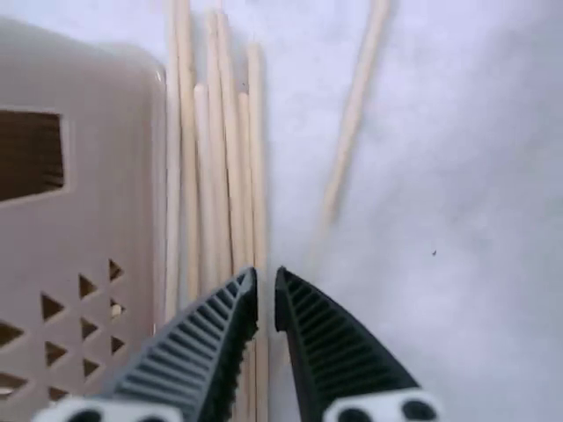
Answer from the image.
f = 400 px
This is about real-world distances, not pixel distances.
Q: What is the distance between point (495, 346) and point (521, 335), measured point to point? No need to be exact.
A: 1 cm.
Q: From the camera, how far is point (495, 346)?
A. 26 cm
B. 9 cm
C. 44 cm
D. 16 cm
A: D
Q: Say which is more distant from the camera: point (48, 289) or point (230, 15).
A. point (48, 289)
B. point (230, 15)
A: B
